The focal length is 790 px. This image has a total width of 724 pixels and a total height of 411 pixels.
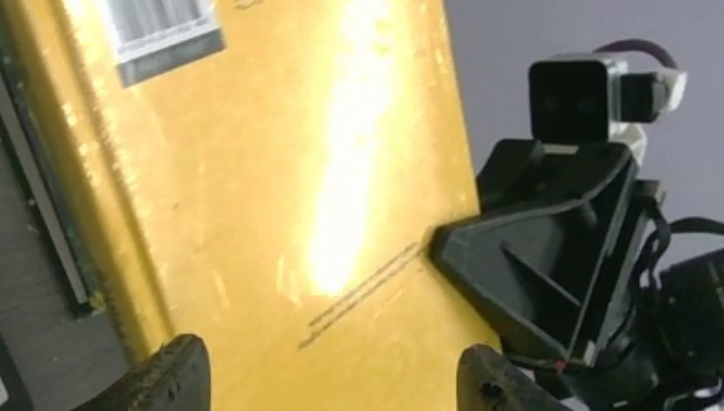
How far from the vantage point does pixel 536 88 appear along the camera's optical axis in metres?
0.39

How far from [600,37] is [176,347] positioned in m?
0.74

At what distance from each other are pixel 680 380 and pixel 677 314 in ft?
0.18

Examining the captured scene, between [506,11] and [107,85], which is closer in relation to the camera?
[107,85]

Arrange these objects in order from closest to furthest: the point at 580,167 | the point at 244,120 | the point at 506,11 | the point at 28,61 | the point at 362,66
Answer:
the point at 28,61 < the point at 244,120 < the point at 362,66 < the point at 580,167 < the point at 506,11

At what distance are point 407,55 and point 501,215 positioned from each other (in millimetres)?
72

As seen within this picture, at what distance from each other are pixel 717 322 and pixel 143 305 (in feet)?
0.94

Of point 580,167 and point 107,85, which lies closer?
point 107,85

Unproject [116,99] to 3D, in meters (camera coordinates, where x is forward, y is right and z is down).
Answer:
(0.176, -0.055, -0.023)

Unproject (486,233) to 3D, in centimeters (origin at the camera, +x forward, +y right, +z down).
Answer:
(28.6, 4.5, 1.0)

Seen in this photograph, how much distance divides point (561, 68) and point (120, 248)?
26.1cm

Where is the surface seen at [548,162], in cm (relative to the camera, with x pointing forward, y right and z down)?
(36.0, 8.4, -1.9)

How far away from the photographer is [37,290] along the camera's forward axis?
0.41m

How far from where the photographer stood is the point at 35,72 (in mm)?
164

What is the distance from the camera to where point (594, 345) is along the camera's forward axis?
0.32 m

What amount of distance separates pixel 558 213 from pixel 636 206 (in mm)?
43

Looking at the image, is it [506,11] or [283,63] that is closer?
[283,63]

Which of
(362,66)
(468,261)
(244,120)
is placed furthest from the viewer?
(468,261)

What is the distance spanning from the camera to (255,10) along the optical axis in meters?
0.21

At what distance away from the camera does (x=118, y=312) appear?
183mm

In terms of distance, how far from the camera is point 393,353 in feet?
0.84

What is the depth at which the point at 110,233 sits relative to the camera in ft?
0.58

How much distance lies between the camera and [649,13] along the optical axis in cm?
78.4
